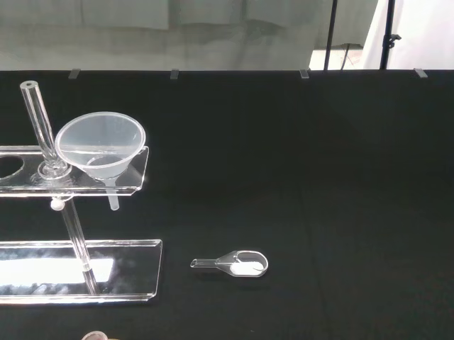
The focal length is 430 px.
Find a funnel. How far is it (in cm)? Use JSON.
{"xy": [100, 142], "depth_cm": 48.7}
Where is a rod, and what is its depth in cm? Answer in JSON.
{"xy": [333, 20], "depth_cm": 129.2}
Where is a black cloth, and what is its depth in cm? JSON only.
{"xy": [320, 173], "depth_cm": 76.4}
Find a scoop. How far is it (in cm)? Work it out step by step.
Location: (240, 263)
Endpoints: (191, 263), (267, 263)
Apparent size = 267 − 191 = 76 px
Physical size ≈ 10.6 cm
Distance from the camera = focal length × physical size / apparent size = 430 × 10.6 / 76 = 60.0 cm
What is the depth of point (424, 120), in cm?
90.2
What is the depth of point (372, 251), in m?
0.63
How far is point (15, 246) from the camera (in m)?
0.62
